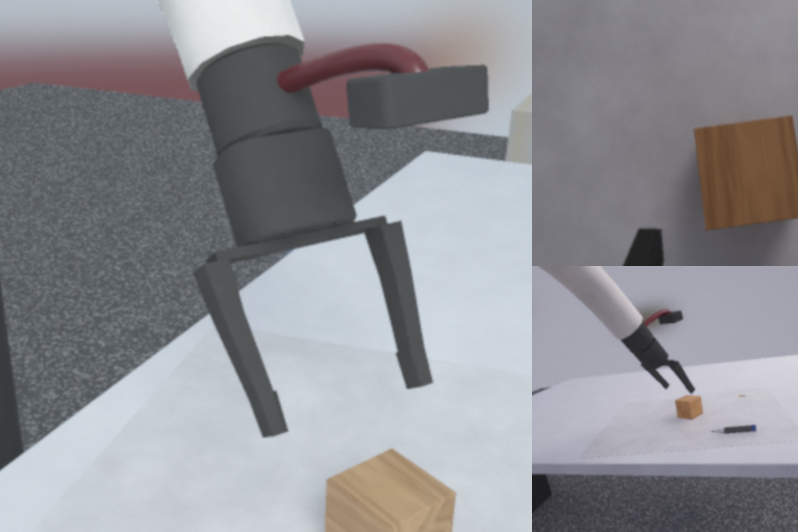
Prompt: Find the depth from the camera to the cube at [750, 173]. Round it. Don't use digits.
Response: Twenty centimetres.

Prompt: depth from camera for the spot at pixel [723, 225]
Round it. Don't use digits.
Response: Twenty centimetres.

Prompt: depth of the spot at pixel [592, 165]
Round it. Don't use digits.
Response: Twenty-seven centimetres.

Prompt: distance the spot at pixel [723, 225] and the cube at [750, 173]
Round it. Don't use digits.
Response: Three centimetres.

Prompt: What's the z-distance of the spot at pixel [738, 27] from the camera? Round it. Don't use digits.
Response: Twenty-six centimetres.

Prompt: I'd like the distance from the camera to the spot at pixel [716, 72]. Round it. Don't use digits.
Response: Twenty-six centimetres.

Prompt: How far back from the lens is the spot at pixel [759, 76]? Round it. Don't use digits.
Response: Twenty-six centimetres.

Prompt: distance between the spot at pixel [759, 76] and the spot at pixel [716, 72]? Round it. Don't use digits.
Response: Three centimetres.

